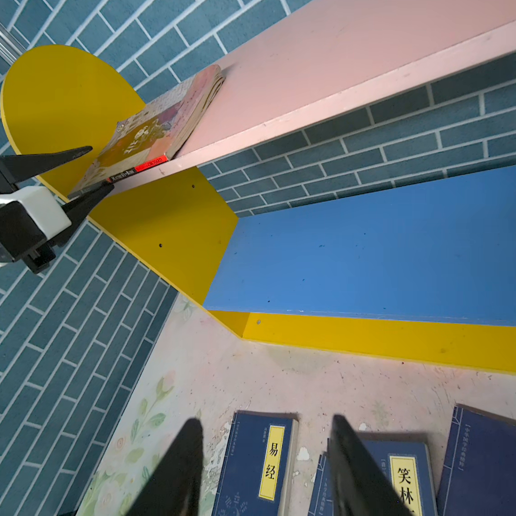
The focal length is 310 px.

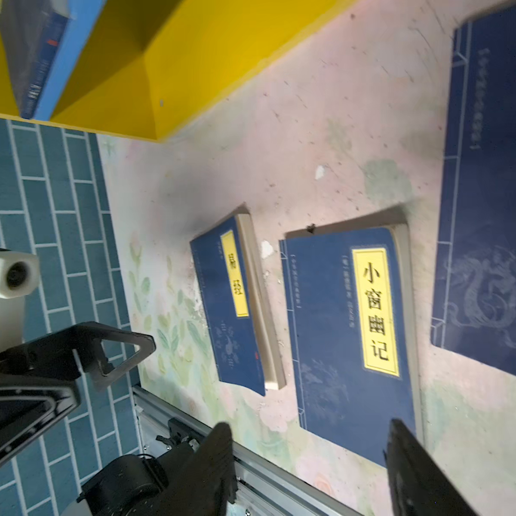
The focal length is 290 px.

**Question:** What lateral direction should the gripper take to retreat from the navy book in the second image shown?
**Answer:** left

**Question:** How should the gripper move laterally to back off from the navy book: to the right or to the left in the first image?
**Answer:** left

